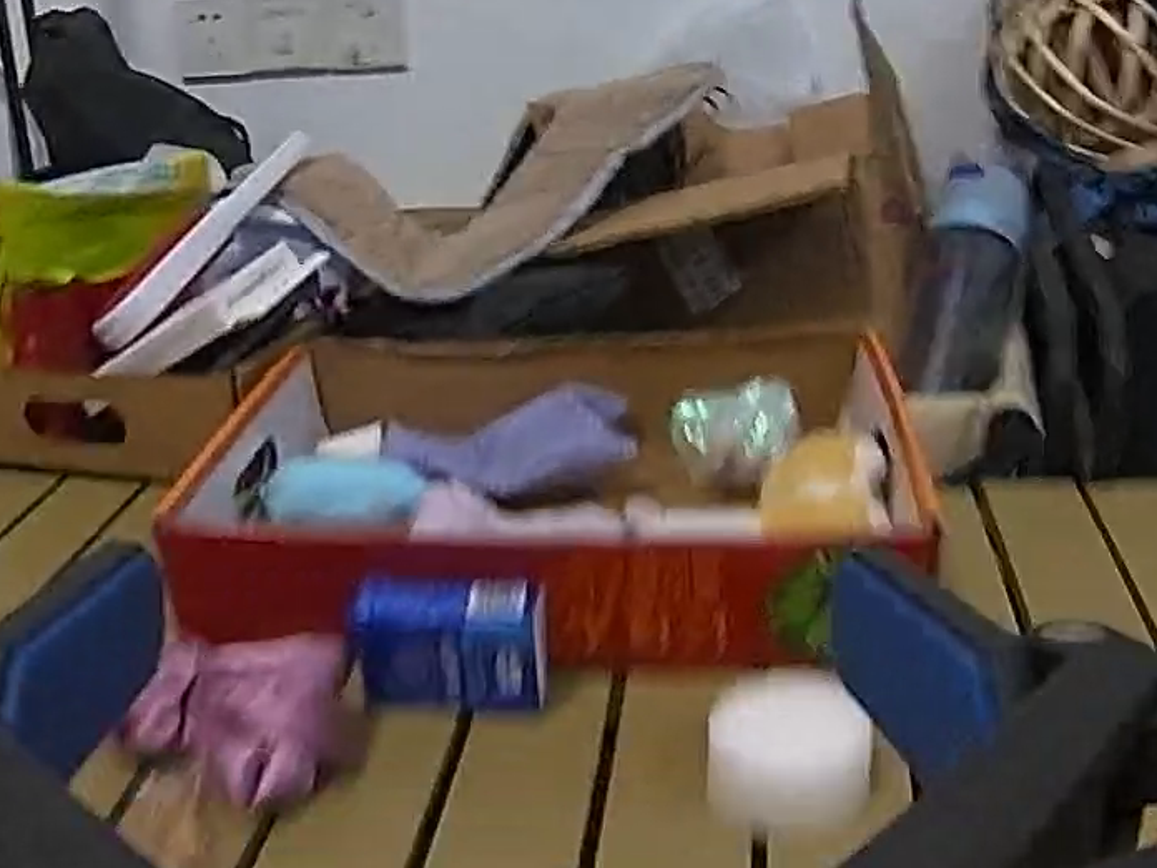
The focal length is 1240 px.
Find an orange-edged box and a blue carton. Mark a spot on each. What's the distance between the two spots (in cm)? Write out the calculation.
Orange-edged box: at (705, 599), depth ≈ 47.1 cm
Blue carton: at (436, 644), depth ≈ 46.1 cm
Offset across the image ≈ 10.6 cm
Depth offset = 47.1 − 46.1 = 1.0 cm
Straight-line distance = √(offset across the image² + depth offset²) = √(10.6² + 1.0²) = 10.6 cm
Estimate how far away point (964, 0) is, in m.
1.086
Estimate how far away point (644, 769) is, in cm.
43.2
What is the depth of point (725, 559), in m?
0.463
